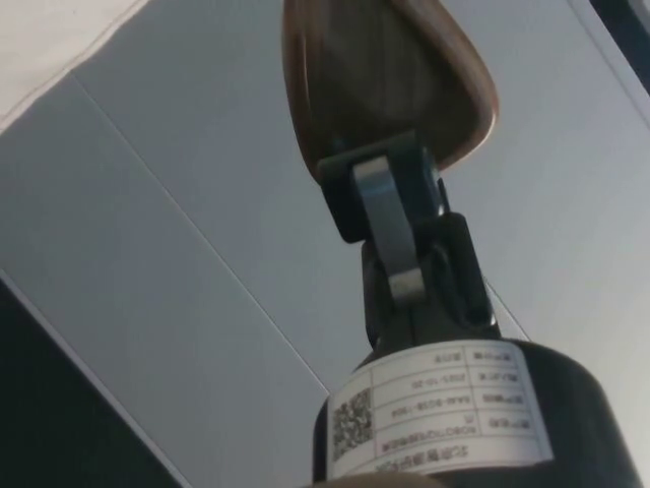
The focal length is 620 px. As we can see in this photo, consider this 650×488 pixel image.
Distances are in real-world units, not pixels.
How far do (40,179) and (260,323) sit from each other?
21.29 inches

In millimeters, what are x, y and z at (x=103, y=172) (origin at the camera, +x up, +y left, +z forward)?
(167, 453, 1259)

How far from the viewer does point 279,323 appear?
1323mm

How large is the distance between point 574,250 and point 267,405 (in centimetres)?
72.6

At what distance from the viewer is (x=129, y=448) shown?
1.452m

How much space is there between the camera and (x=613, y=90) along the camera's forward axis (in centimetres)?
112.9

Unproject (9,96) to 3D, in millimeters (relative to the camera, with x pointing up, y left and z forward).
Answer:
(134, 267, 525)

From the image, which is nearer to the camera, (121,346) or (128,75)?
(128,75)

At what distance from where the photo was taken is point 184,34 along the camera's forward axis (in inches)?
45.57

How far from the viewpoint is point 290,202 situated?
1.240 meters

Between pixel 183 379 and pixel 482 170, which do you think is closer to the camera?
pixel 482 170

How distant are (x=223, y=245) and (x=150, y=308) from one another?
0.735 feet

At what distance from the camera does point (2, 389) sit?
1237 mm

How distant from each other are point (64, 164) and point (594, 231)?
1062mm

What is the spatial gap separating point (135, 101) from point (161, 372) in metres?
0.590

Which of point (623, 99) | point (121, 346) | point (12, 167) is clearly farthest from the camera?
point (121, 346)

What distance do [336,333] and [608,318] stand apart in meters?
0.552

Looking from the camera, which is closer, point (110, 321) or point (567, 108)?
point (567, 108)

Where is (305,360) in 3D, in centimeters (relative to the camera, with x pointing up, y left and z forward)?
(-22.9, 4.7, 134.3)

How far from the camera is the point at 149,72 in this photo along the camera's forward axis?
1186 millimetres

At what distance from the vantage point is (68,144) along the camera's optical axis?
1248mm

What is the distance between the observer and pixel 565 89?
44.73 inches

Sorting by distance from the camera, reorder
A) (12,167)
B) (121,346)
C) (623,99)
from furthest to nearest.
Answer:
(121,346), (12,167), (623,99)
